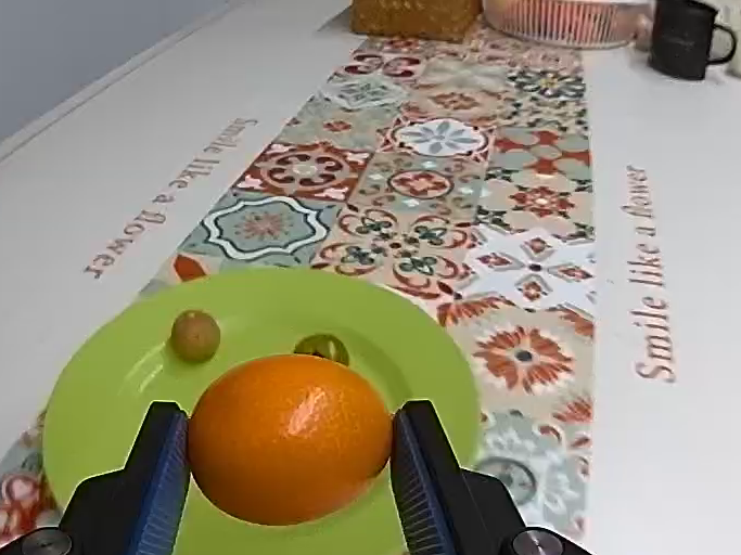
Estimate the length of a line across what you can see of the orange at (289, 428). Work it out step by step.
Actual size ≈ 2.9 cm
Edges: (289, 353), (289, 524)
Apparent size = 524 - 353 = 171 px
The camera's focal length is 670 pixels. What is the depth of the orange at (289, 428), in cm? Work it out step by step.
Distance = focal length * actual size / apparent size = 670 * 2.9 / 171 = 11.4 cm
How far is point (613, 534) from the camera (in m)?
0.260
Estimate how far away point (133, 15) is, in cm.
160.9
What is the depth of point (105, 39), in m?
1.531
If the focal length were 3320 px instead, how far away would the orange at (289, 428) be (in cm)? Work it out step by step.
Distance = focal length * actual size / apparent size = 3320 * 2.9 / 171 = 56.3 cm
